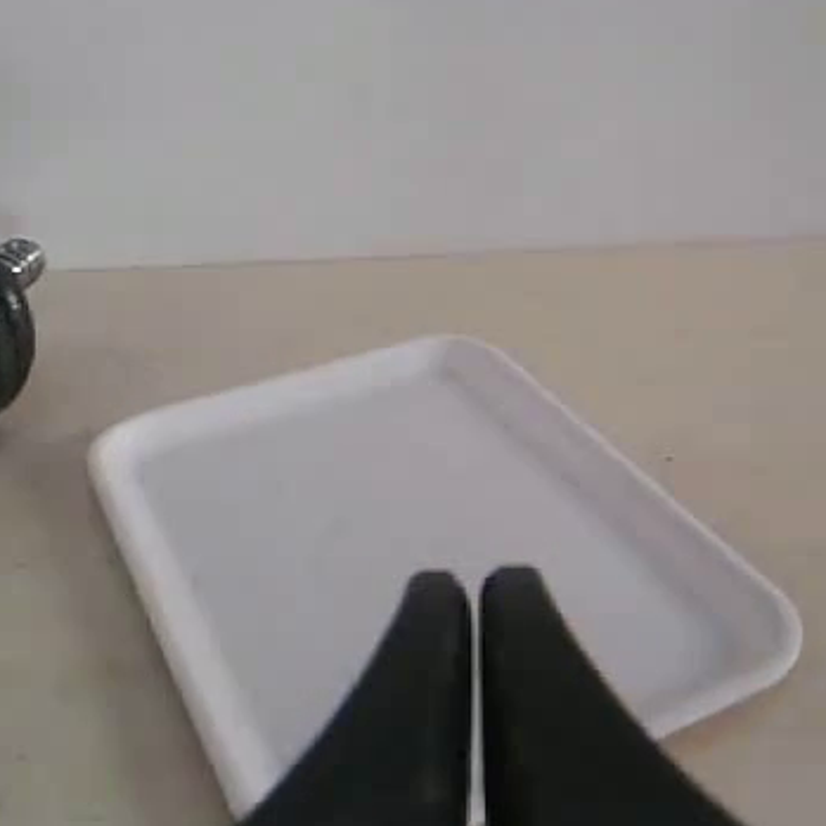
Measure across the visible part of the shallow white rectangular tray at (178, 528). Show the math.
True span: about 20.9 cm
Edge pixels: (157, 640), (673, 502)
Span in the image = sqrt((673 - 157)^2 + (640 - 502)^2) = 534 px
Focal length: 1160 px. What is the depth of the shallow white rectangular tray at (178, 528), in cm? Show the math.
Depth = focal length * true span / span in the image = 1160 * 20.9 / 534 = 45.4 cm
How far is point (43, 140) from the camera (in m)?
0.65
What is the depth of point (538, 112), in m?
0.66
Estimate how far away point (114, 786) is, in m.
0.36
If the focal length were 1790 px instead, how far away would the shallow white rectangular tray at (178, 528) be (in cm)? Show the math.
Depth = focal length * true span / span in the image = 1790 * 20.9 / 534 = 70.1 cm
